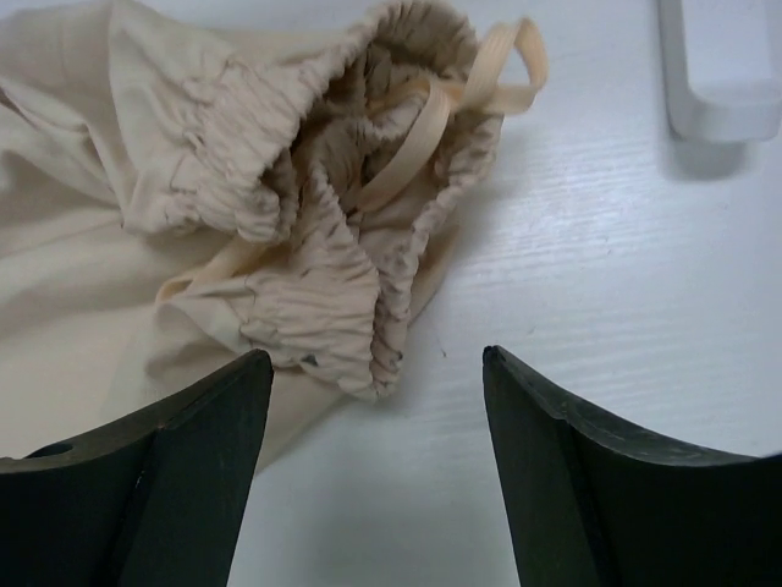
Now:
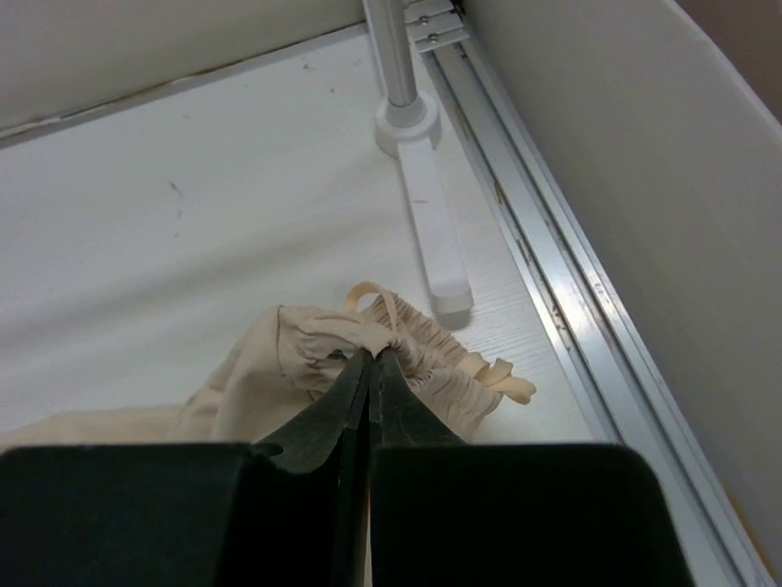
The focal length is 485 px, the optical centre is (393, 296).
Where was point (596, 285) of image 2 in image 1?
out of view
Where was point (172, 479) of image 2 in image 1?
on the gripper
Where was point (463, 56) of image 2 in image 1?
out of view
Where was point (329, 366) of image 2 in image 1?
moved
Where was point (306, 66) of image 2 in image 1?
out of view
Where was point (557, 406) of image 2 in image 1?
out of view
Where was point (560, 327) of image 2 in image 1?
out of view
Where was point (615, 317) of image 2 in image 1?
out of view
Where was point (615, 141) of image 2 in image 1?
out of view
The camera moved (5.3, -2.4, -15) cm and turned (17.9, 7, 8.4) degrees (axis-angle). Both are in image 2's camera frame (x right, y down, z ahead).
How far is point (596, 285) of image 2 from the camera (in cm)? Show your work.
Same point in image 1: out of view, so can't triangulate
Depth by eye ≈ 38.8 cm
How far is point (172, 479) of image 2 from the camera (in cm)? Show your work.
Same point in image 1: it moves with the camera, so can't triangulate
Depth by eye ≈ 3.2 cm
